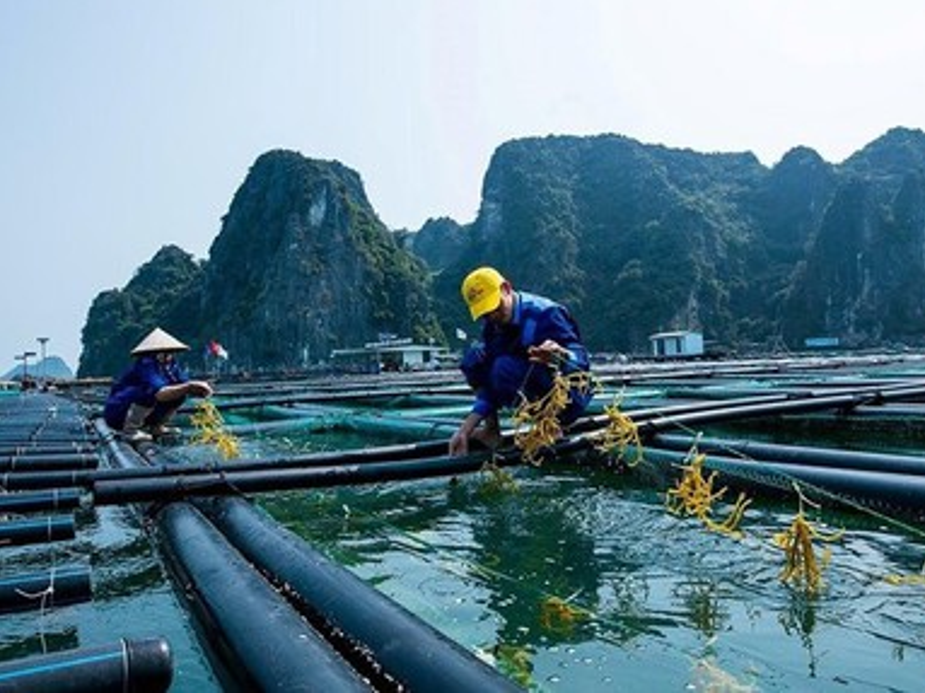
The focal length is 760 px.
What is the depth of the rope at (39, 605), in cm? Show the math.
Edge pixels: (48, 570), (41, 653)
Physical size ≈ 15.7 cm
Size in the image = √((48 - 41)² + (653 - 570)²) = 83 px
Depth = focal length · physical size / size in the image = 760 · 15.7 / 83 = 143.8 cm
